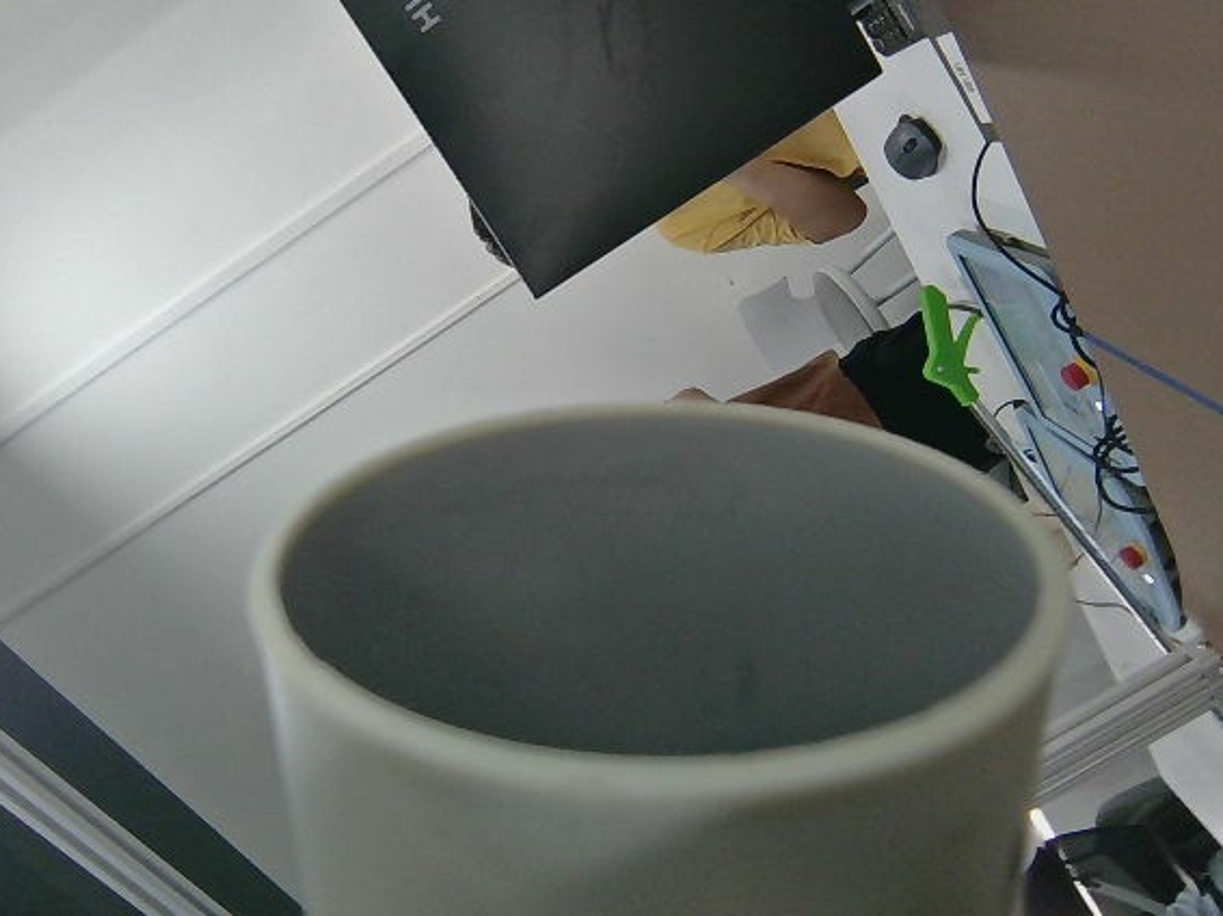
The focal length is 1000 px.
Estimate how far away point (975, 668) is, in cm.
13.4
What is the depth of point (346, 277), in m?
2.655
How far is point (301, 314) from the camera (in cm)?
267.4
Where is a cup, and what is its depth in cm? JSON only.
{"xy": [668, 638], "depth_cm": 14.9}
